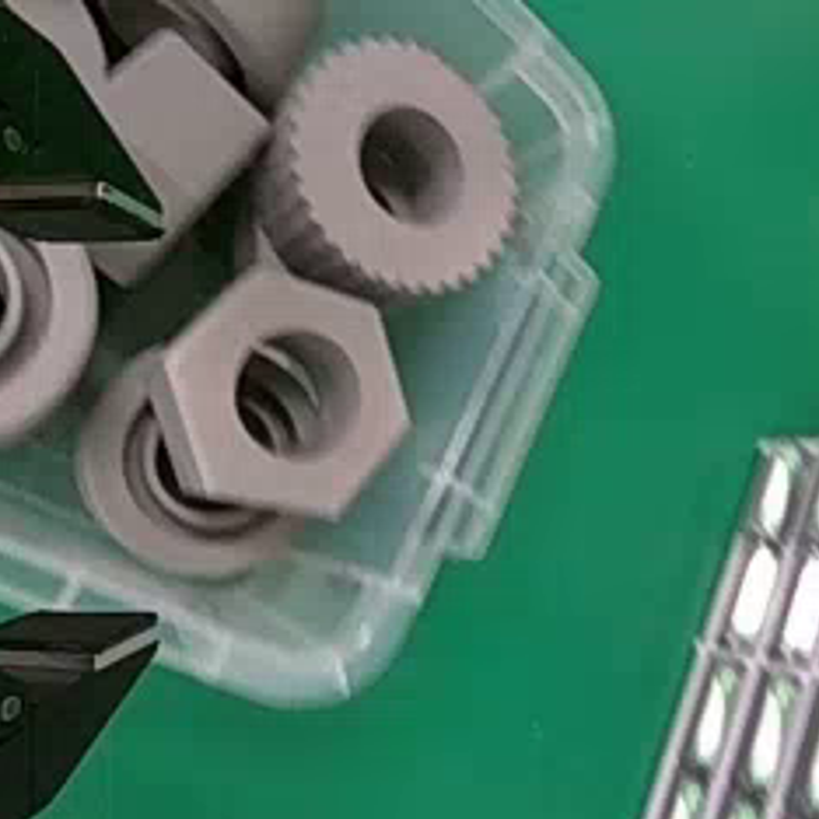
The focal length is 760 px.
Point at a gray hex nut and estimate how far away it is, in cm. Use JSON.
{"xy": [278, 313], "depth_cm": 28.4}
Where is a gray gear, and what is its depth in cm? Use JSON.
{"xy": [390, 180], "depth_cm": 36.1}
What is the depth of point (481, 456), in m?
0.293
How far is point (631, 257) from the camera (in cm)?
52.8
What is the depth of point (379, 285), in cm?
31.4
